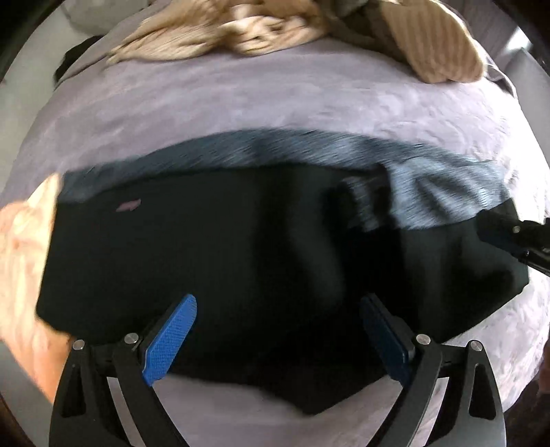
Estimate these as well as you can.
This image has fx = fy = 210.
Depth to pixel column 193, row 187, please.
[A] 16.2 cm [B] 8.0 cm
A

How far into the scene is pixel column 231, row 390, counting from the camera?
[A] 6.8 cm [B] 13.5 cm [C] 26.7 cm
B

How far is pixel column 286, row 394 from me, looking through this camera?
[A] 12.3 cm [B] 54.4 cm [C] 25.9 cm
A

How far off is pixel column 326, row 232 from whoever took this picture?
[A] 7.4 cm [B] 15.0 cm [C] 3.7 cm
B

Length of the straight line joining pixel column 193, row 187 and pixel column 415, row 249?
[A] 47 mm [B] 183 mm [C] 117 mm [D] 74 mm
B

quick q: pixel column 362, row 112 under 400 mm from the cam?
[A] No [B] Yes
B

